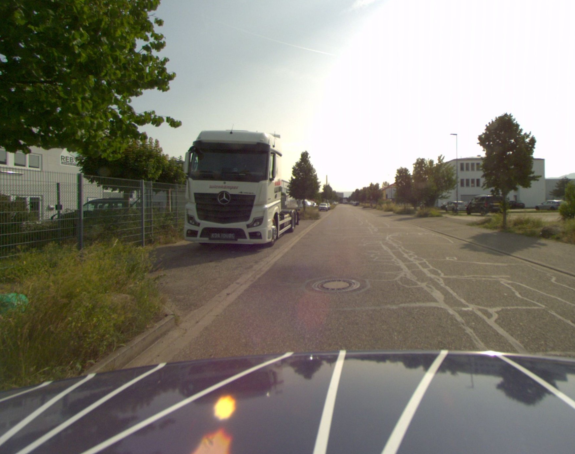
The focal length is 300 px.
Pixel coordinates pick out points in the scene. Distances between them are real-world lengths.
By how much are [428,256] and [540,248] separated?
413cm

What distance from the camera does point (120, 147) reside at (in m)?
3.81

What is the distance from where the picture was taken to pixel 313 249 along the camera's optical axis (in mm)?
10393

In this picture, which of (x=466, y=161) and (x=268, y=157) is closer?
(x=268, y=157)

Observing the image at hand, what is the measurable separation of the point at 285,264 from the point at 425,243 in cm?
614

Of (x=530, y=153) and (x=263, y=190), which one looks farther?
(x=530, y=153)

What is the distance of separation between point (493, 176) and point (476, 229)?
3.24 metres

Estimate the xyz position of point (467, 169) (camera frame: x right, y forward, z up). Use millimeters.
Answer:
(37267, 55548, 11667)

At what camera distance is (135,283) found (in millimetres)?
3899

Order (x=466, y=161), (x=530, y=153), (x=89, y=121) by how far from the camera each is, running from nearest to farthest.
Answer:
(x=89, y=121) → (x=530, y=153) → (x=466, y=161)

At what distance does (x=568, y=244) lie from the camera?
8370mm

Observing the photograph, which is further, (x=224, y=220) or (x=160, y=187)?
(x=160, y=187)

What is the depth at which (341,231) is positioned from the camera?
51.3 feet

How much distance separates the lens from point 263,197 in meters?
8.89

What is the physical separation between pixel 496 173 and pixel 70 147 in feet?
51.8

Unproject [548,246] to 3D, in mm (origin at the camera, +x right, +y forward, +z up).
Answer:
(9019, 8986, -736)

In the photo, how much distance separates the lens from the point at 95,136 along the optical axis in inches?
115

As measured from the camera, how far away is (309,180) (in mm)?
26705

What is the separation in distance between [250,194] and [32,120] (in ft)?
20.8

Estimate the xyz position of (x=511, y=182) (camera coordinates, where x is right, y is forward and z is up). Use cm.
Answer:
(1058, 1237, 203)

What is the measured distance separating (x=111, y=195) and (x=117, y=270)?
984 centimetres

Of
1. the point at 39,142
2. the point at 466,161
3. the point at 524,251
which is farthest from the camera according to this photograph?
the point at 466,161

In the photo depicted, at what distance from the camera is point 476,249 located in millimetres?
9598
